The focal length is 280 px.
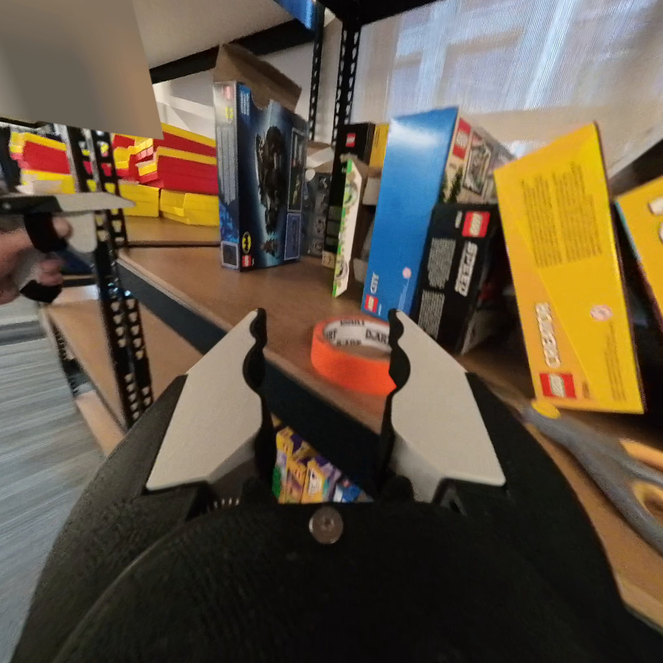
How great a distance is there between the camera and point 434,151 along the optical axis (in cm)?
27.3

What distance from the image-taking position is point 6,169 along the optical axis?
1.214m

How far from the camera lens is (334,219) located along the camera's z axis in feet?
1.875

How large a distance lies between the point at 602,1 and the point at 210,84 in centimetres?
128.4

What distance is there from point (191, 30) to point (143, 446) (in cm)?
143.6

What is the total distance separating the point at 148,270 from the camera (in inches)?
16.62

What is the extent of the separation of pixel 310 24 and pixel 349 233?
2.517ft

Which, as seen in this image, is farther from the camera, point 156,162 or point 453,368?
point 156,162

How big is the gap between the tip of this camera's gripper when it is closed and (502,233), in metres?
0.203

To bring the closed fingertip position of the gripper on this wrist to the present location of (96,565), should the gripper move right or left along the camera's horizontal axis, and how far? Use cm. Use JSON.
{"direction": "left", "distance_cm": 3.9}

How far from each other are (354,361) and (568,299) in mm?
161

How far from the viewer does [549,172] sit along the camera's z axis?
194 mm

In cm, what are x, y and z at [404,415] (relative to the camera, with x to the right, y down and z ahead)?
(2.0, 2.3, 7.6)

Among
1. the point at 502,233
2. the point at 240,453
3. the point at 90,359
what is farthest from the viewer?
the point at 90,359

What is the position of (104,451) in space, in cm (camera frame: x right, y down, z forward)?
(-110.3, 58.0, 134.9)

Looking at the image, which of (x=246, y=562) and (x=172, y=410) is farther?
(x=172, y=410)

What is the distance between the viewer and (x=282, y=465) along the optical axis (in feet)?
1.979

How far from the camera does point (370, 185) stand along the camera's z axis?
42.9 cm

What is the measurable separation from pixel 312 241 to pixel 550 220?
1.853 ft

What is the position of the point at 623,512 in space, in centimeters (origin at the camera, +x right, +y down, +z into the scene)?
(14.6, 9.1, 13.9)

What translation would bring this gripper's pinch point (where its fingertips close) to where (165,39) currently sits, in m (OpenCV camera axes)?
(-0.611, -1.066, 0.874)

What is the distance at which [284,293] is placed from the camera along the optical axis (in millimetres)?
411

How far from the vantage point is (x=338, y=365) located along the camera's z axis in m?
0.210

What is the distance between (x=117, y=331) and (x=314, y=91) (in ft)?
2.813

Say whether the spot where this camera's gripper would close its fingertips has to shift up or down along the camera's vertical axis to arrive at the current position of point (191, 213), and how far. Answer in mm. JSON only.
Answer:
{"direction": "up", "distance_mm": 405}

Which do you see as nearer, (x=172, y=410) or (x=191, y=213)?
(x=172, y=410)

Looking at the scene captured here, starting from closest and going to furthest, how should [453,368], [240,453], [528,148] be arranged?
[240,453] < [453,368] < [528,148]
